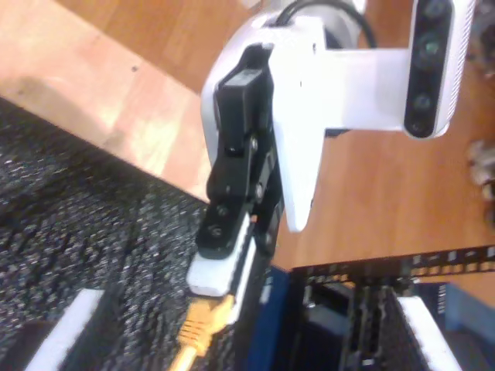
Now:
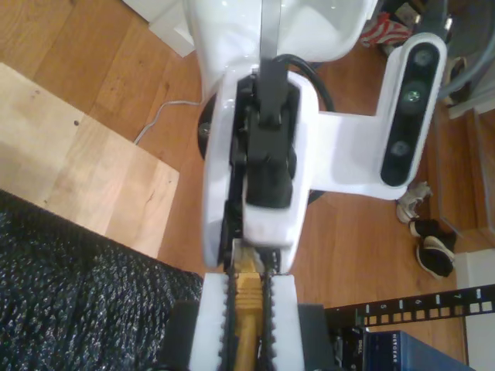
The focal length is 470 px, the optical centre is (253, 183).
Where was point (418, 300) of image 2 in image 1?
[469, 252]
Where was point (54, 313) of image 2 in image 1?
[108, 244]
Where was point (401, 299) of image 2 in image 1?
[452, 251]
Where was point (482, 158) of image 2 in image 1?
out of view
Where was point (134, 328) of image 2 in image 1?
[183, 265]
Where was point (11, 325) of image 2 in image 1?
[67, 253]
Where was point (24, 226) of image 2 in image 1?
[81, 163]
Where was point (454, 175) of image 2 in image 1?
out of view
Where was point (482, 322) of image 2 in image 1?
out of view
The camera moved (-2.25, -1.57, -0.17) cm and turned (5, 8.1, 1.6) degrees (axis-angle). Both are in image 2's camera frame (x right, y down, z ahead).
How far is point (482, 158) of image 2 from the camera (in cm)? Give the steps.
Same point in image 1: out of view, so can't triangulate
Estimated depth ≈ 426.3 cm
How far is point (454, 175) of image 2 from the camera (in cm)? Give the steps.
Same point in image 1: out of view, so can't triangulate
Estimated depth ≈ 416.3 cm
